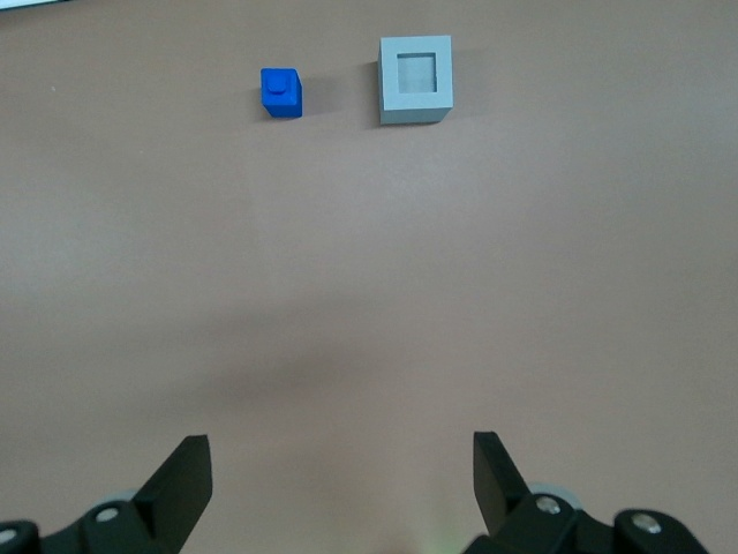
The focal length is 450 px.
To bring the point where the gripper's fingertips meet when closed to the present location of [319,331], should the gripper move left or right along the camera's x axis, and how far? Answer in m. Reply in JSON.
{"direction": "left", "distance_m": 0.073}

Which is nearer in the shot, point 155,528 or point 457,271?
point 155,528

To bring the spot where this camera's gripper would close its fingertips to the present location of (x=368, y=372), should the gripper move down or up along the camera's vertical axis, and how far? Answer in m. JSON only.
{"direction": "down", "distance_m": 0.092}

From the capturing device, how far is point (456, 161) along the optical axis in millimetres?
660

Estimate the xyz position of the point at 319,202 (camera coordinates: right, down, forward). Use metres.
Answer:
(-0.080, -0.111, 0.658)

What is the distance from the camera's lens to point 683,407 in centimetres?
71.5

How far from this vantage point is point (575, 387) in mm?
703

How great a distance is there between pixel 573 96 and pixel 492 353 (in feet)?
1.332

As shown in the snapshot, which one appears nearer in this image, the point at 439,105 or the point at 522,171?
the point at 439,105

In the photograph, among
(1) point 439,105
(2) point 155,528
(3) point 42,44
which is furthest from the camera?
(3) point 42,44

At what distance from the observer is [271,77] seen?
0.564 meters

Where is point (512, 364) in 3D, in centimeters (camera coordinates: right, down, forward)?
(21.7, 13.5, 69.5)

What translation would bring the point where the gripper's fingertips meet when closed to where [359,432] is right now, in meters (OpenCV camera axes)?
(-0.014, 0.189, 0.540)

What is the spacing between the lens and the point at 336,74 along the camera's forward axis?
2.102ft

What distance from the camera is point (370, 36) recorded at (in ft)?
2.089

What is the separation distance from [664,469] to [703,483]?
0.240 ft

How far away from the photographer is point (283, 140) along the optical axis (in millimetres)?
647

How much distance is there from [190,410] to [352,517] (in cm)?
30.8

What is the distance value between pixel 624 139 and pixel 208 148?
0.621 meters

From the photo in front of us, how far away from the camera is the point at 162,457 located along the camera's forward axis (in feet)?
2.254

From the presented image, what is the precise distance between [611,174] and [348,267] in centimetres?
42.3

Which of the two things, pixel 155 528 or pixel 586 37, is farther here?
pixel 586 37

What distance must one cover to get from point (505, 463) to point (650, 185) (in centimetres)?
71.0

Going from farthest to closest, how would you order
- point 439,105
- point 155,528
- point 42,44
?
point 42,44 → point 439,105 → point 155,528

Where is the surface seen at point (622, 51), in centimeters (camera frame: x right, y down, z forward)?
(36.8, -33.6, 65.3)

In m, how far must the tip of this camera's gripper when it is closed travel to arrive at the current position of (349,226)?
0.525

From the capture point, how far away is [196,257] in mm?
658
